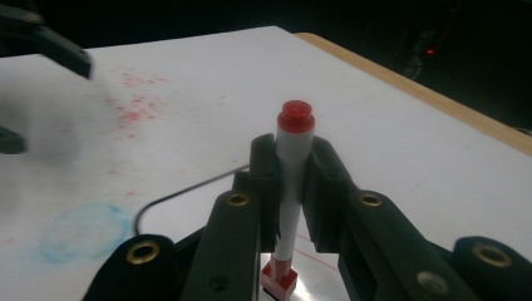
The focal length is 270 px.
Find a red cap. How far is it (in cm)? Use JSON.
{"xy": [294, 118], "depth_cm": 8.1}
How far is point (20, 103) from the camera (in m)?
0.264
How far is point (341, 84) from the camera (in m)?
0.370
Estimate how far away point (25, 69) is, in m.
0.313
